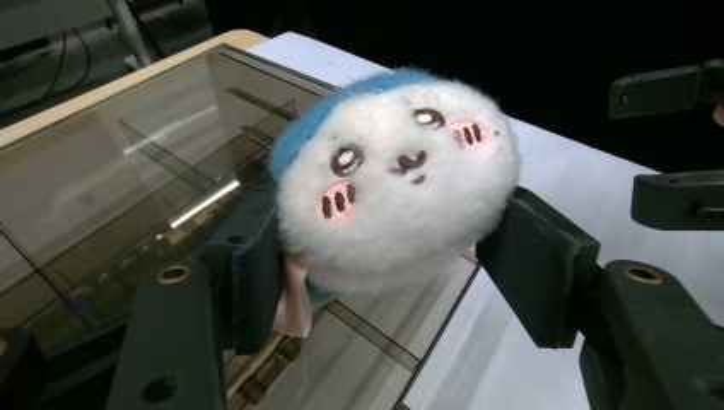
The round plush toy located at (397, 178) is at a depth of 8.3 cm.
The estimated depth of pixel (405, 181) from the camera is 8.3 cm.
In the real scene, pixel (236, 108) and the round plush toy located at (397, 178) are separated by 19.5 cm, point to point.
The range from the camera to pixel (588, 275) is 7.2 cm.
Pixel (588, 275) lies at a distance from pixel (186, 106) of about 22.6 cm.
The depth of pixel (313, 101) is 21.1 cm.
